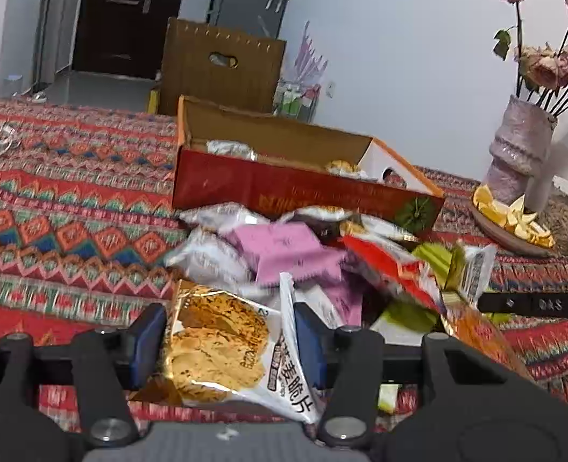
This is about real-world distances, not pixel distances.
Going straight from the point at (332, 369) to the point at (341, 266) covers 23.9 cm.
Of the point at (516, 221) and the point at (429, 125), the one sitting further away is the point at (429, 125).
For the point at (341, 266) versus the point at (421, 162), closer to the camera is the point at (341, 266).
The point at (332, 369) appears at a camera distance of 10.0 cm.
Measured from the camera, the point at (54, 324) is 22.6 cm away.
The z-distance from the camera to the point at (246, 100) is 126.4 cm.
